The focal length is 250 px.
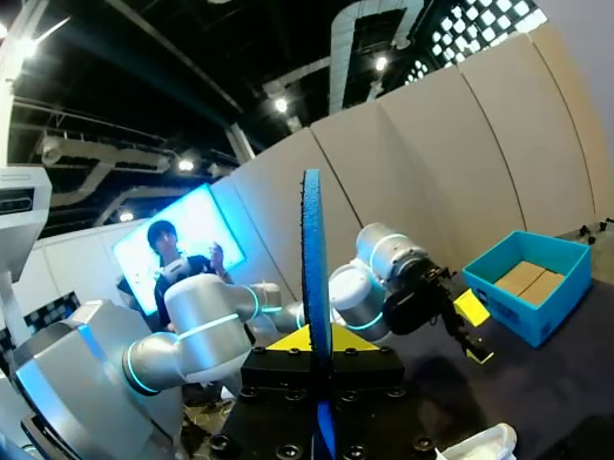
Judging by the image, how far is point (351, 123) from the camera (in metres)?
1.855

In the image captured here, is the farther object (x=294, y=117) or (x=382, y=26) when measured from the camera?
(x=294, y=117)

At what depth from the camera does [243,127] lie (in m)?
5.511

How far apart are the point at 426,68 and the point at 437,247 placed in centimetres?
447.4

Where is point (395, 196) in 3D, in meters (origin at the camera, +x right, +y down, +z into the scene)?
(0.708, -0.273, 1.894)

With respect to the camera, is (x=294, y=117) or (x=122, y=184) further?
(x=294, y=117)

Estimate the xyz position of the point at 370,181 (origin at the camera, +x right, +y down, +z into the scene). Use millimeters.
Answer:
(500, -389, 1892)

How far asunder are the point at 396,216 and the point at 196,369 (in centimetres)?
185.3

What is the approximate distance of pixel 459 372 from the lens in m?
0.486

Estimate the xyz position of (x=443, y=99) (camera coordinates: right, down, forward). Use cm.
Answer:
(111.4, -110.6, 162.3)

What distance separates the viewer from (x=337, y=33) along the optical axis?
3465 millimetres

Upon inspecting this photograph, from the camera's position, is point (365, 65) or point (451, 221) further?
point (365, 65)

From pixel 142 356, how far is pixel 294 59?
535.9 centimetres

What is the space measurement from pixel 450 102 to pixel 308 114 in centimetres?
445.9

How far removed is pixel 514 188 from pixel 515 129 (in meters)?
0.529

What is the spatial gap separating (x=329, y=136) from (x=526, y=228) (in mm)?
1996

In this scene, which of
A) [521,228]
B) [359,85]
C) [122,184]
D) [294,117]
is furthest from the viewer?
[294,117]

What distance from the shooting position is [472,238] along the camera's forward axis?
6.016 feet

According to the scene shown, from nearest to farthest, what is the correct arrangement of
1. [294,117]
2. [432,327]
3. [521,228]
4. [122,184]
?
[432,327] → [521,228] → [122,184] → [294,117]

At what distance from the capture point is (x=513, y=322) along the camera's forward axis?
0.460 m

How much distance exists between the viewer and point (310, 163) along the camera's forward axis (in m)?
1.914

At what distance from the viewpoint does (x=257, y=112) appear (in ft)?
17.264

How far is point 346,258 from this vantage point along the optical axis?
200.2cm
